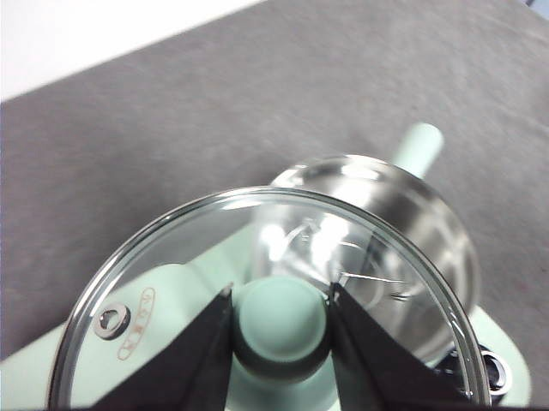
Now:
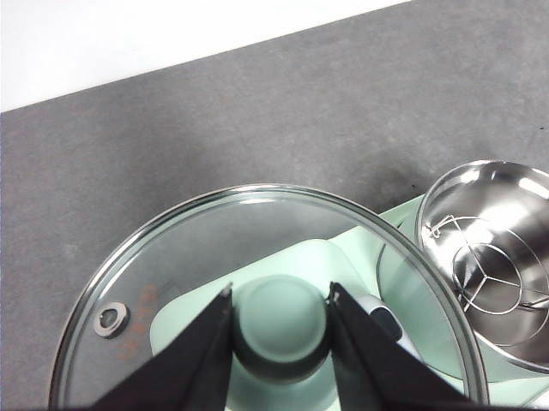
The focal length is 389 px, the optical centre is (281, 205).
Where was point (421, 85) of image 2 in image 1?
[293, 81]
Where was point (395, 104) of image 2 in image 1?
[268, 104]
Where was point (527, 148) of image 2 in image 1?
[401, 130]
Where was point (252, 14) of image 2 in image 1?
[98, 29]
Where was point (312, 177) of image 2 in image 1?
[184, 194]
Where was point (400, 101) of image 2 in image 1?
[272, 100]
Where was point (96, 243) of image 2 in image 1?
out of view
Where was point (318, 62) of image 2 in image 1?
[183, 70]
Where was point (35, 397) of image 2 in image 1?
out of view
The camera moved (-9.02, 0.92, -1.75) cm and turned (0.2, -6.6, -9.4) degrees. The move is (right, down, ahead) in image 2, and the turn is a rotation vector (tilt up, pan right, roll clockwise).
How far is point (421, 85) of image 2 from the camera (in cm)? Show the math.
Same point in image 1: (293, 81)
Lens distortion: small
Corrected for the turn = (293, 81) rotated by (-0.2, 6.6, 9.4) degrees = (358, 88)
Parallax in x = 358 - 421 = -63 px
Pixels from centre = 358 - 281 = 77 px
Depth = (focal length × move right - pixels from centre × move ahead) / parallax = (389 × (-9.02) - 77 × (-1.75)) / (-63) = (-3508.78 - (-134.75)) / (-63) = -3374.03 / (-63) = 53.6 cm
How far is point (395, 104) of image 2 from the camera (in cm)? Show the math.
Same point in image 1: (268, 104)
Lens distortion: small
Corrected for the turn = (268, 104) rotated by (-0.2, 6.6, 9.4) degrees = (329, 108)
Parallax in x = 329 - 395 = -66 px
Pixels from centre = 329 - 281 = 48 px
Depth = (focal length × move right - pixels from centre × move ahead) / parallax = (389 × (-9.02) - 48 × (-1.75)) / (-66) = (-3508.78 - (-84)) / (-66) = -3424.78 / (-66) = 51.9 cm
